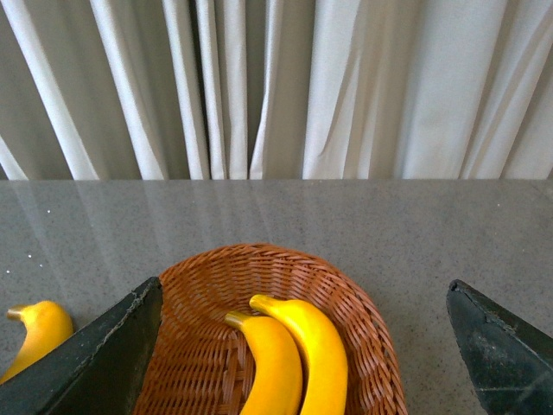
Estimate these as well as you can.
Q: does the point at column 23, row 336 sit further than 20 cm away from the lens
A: Yes.
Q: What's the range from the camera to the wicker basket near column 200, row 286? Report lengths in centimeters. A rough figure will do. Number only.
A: 36
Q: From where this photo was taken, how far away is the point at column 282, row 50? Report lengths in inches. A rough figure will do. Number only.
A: 20
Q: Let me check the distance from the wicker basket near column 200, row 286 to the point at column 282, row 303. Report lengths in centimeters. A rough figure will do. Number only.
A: 9
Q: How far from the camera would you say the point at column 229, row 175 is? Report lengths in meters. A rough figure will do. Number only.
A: 0.65
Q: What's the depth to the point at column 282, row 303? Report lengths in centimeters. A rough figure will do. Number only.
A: 33
